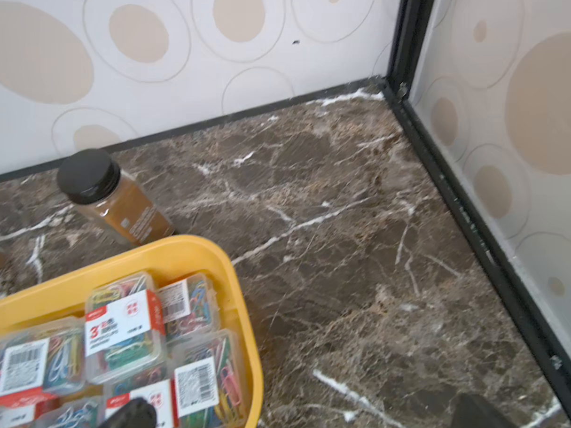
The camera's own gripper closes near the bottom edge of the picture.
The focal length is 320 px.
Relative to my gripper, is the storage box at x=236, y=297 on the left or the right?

left

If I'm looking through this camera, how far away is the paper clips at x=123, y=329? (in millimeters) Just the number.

242

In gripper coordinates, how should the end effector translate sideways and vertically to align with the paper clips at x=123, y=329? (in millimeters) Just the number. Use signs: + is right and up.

-141, -82

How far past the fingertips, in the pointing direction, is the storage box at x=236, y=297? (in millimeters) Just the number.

126

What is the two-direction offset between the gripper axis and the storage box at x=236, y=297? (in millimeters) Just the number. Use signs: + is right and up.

-53, -56

